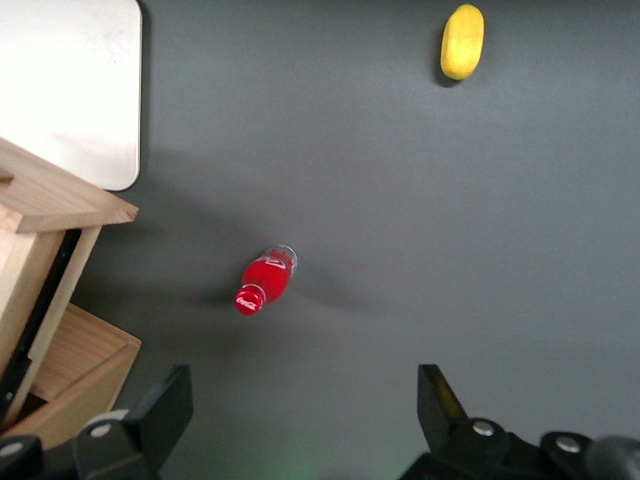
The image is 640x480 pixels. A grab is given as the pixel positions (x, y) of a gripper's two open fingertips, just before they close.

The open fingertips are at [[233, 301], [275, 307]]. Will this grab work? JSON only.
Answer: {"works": true}

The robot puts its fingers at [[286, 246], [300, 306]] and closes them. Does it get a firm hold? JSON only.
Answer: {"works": false, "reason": "misses"}

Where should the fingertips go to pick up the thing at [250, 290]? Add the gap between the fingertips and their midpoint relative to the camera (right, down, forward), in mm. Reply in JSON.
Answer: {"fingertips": [[235, 280], [273, 307]], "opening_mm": 50, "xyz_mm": [-75, 57, 412]}

